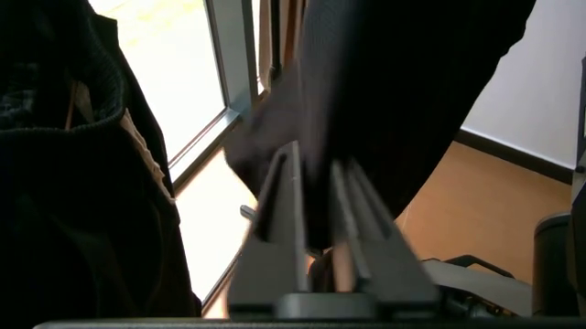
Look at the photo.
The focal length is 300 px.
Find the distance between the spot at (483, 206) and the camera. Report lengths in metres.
1.32 m

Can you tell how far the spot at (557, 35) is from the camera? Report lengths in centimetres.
104 cm

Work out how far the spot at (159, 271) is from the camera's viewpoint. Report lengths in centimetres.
31 cm

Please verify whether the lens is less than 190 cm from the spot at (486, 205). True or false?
true

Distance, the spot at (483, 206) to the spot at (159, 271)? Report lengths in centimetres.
142 cm

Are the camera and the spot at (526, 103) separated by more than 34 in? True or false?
true

